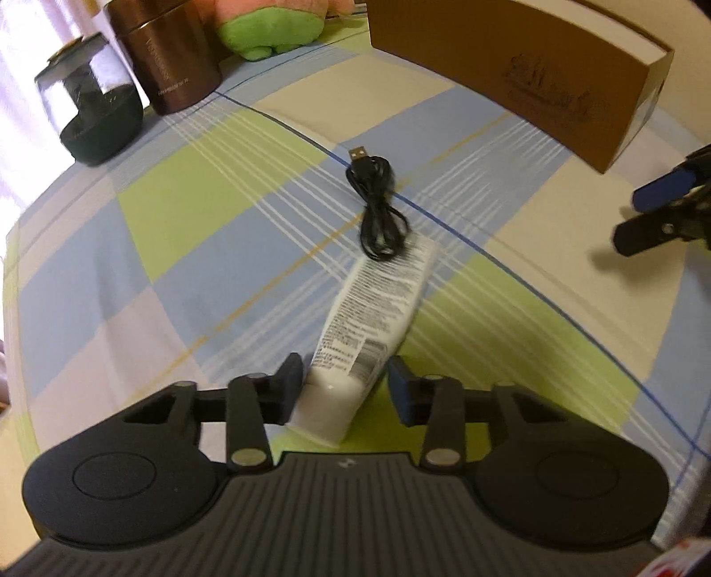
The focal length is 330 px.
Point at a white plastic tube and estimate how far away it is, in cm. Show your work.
Location: (373, 309)
Endpoints: (326, 319), (395, 350)
Size in pixels = sqrt((395 - 326)^2 + (350 - 319)^2) = 76 px
Physical size ≈ 3.7 cm
Distance from the camera = focal length * physical size / size in pixels = 330 * 3.7 / 76 = 16.1 cm
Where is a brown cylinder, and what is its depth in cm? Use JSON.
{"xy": [161, 34], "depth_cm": 26.6}
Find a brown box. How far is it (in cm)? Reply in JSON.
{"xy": [554, 73], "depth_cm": 20.0}
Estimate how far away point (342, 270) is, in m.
0.207
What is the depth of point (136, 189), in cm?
28.1
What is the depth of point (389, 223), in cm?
20.4
